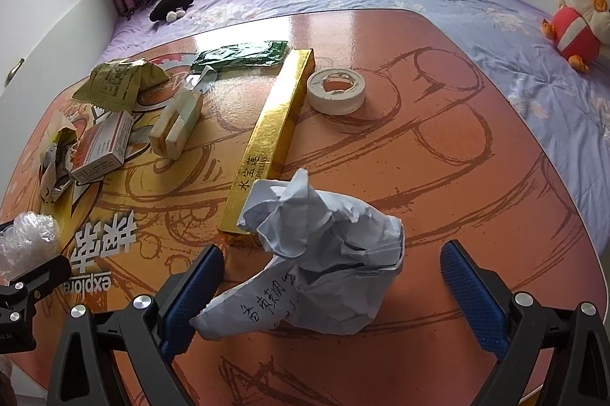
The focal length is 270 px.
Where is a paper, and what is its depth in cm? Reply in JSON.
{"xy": [338, 251], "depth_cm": 7.8}
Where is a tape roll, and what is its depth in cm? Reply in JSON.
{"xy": [335, 91], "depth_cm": 16.6}
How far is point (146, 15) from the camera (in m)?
0.981
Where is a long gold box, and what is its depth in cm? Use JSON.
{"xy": [263, 159], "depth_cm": 13.3}
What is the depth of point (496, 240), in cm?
11.6
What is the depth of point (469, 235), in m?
0.119
